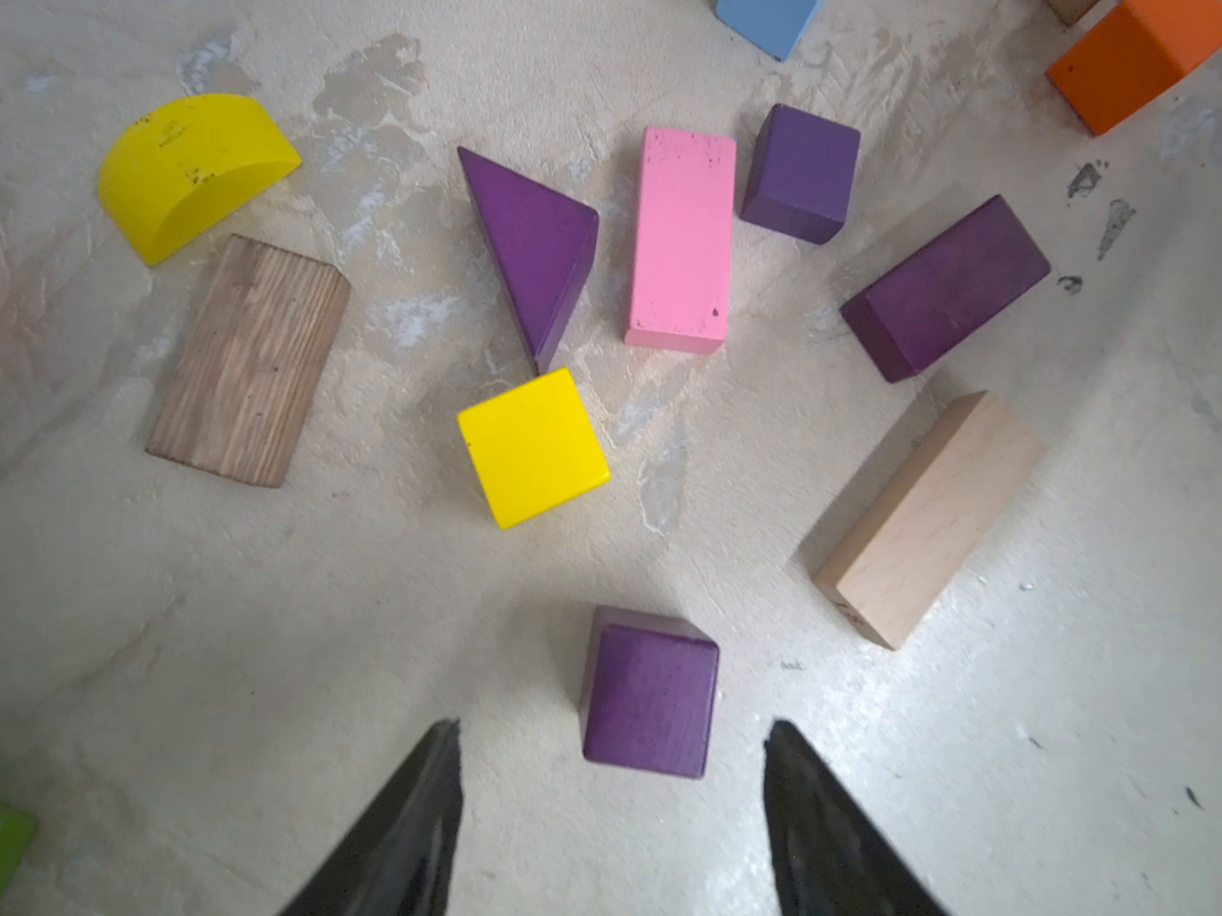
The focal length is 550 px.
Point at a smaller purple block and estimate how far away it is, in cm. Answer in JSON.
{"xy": [799, 170], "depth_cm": 16.7}
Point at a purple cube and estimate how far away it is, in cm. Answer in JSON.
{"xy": [650, 699], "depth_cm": 13.0}
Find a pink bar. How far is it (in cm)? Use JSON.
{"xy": [681, 239], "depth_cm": 16.1}
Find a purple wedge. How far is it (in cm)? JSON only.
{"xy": [536, 246], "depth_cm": 14.1}
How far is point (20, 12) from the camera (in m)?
0.166
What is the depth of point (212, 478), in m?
0.155
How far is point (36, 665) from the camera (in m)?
0.145
